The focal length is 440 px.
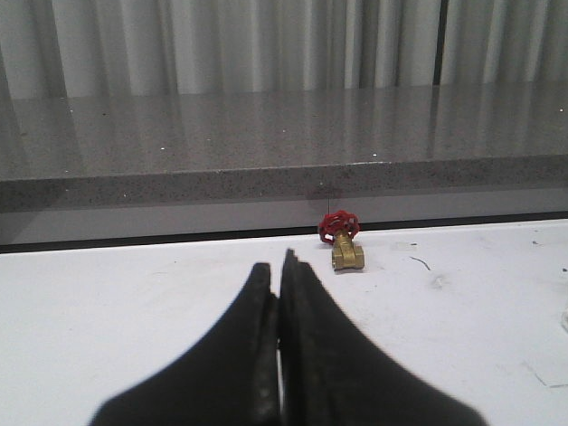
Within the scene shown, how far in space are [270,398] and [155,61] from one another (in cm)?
116.1

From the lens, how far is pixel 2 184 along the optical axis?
53.4 cm

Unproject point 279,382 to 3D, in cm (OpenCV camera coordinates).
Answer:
(-0.1, 3.1, 8.4)

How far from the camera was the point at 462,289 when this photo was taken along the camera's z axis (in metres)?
0.47

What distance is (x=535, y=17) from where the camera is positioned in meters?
1.12

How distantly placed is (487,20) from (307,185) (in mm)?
872

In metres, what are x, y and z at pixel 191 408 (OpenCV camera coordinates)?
(-0.012, 0.026, 0.060)

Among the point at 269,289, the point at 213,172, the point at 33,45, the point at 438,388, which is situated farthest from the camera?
the point at 33,45

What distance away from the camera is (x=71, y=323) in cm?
43.3

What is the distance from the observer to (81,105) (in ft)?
3.28

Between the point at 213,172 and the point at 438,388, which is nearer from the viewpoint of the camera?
the point at 438,388

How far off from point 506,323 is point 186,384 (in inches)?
16.47

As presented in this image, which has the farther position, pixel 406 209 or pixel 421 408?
pixel 406 209

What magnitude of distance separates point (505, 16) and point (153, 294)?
111.3 centimetres

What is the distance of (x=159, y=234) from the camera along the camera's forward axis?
58.7 cm

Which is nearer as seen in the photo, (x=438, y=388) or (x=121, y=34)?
(x=438, y=388)

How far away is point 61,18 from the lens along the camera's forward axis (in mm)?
1016

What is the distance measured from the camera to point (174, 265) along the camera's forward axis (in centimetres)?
52.6

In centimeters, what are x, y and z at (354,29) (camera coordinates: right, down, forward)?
(17.4, -45.7, 108.9)

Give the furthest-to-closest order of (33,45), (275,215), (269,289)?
(33,45)
(275,215)
(269,289)

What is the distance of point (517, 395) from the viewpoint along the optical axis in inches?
13.35

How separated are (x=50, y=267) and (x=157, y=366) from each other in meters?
0.24

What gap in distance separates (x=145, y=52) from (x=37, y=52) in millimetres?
257
